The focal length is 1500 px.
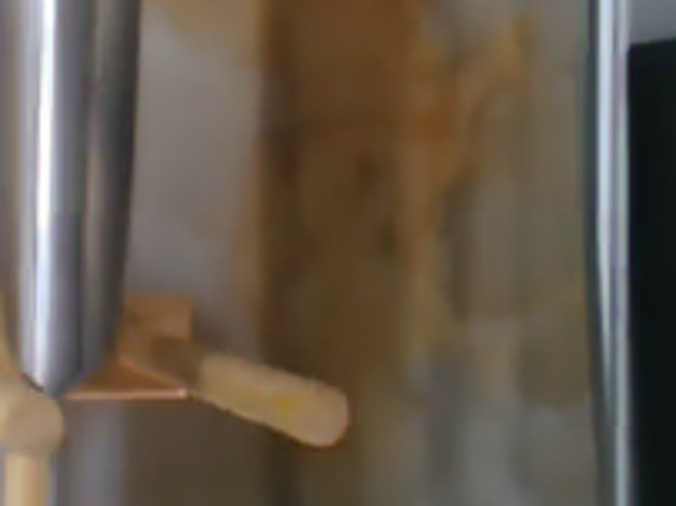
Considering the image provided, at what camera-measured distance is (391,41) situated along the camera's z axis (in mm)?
335

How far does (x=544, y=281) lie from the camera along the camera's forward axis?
35.6 centimetres

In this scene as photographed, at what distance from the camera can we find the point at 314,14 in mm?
327

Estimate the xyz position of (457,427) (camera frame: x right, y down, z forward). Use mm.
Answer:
(26, 39, 349)

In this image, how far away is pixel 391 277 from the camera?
0.339m

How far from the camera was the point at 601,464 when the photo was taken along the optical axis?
36.7cm

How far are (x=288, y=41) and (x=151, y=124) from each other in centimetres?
3.6

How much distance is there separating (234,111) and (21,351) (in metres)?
0.119

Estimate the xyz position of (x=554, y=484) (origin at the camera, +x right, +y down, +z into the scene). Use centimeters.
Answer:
(4.9, 5.3, 36.1)

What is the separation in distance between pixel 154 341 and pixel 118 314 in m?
0.073

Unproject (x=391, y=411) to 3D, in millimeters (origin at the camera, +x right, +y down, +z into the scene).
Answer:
(11, 35, 341)

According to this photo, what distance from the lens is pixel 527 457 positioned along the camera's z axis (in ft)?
1.173

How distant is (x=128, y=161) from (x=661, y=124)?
0.174 meters

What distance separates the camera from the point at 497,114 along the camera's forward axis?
1.142 feet

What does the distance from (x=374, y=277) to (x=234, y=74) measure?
0.055 metres

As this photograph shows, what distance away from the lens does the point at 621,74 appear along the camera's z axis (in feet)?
1.188

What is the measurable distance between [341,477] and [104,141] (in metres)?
0.146

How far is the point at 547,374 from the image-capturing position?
0.359 meters
